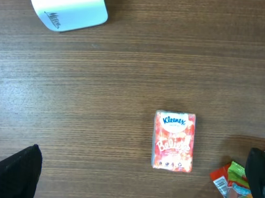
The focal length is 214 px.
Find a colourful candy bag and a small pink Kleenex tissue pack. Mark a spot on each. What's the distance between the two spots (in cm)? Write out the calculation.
Colourful candy bag: at (231, 178), depth ≈ 28.3 cm
Small pink Kleenex tissue pack: at (174, 140), depth ≈ 26.9 cm
Difference across the image ≈ 9.6 cm
Depth difference = 28.3 - 26.9 = 1.4 cm
Distance = sqrt(difference across the image^2 + depth difference^2) = sqrt(9.6^2 + 1.4^2) = 9.7 cm
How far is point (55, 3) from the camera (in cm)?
26.4
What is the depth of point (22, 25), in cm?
32.2
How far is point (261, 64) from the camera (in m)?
0.317
